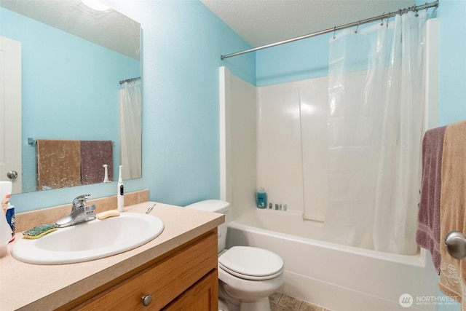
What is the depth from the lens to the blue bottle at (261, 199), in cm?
251.2
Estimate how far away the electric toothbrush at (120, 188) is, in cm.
102.1
